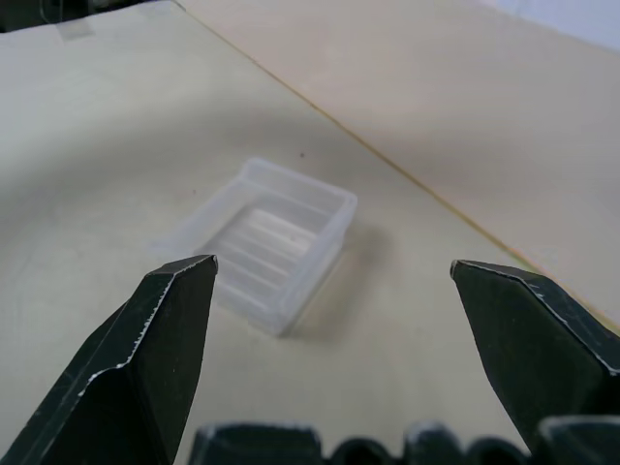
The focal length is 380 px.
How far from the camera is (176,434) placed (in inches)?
2.77

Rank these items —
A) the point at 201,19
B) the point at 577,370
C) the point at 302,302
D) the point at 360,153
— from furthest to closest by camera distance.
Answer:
1. the point at 201,19
2. the point at 360,153
3. the point at 302,302
4. the point at 577,370

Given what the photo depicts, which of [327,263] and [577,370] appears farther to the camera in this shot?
[327,263]

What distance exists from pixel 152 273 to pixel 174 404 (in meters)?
0.03

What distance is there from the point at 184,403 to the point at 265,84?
444mm

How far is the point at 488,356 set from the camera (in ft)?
0.28

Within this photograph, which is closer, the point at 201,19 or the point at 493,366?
the point at 493,366

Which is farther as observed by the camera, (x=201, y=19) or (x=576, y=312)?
(x=201, y=19)

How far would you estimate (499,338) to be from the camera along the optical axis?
0.265 feet

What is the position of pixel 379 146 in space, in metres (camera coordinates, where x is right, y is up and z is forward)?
(0.072, 0.083, 0.369)

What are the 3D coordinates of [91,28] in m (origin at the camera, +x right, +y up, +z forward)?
(-0.343, 0.328, 0.608)

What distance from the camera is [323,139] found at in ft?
1.24

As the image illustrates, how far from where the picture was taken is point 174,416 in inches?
2.76

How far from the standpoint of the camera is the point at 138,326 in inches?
2.47

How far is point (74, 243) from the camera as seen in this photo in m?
0.29

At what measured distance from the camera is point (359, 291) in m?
0.26

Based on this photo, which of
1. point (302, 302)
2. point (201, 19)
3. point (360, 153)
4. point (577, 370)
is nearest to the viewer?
point (577, 370)

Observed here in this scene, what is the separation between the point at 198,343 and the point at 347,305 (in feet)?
0.57

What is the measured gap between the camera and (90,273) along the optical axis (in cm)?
27.3

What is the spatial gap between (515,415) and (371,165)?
0.951ft

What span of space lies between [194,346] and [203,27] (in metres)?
0.64

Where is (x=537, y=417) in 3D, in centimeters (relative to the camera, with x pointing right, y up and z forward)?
(4.3, -3.4, 7.0)

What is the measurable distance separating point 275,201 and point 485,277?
243mm
